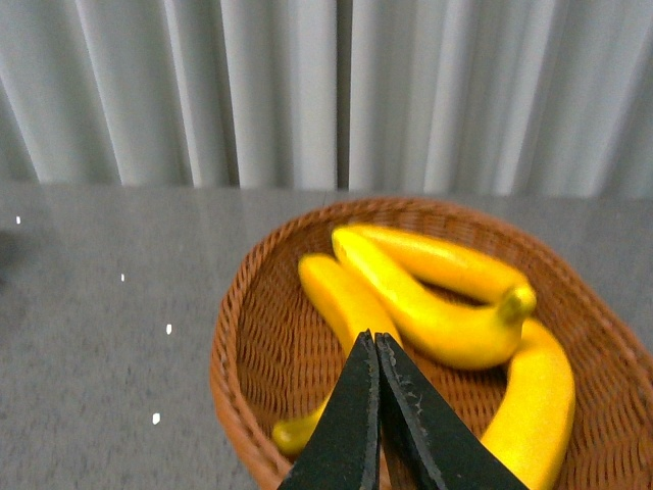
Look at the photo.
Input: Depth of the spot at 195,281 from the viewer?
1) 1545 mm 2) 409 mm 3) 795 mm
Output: 2) 409 mm
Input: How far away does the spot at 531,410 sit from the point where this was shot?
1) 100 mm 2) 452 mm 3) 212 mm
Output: 3) 212 mm
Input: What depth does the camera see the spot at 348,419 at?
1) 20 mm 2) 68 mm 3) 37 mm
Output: 2) 68 mm
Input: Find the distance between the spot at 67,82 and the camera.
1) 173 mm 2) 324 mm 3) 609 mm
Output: 3) 609 mm
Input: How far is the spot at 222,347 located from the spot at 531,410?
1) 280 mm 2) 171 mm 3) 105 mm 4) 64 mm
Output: 2) 171 mm
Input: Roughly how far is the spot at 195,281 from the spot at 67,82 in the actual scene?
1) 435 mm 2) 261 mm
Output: 1) 435 mm
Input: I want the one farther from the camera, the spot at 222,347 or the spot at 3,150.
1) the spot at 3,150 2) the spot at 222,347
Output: 1) the spot at 3,150
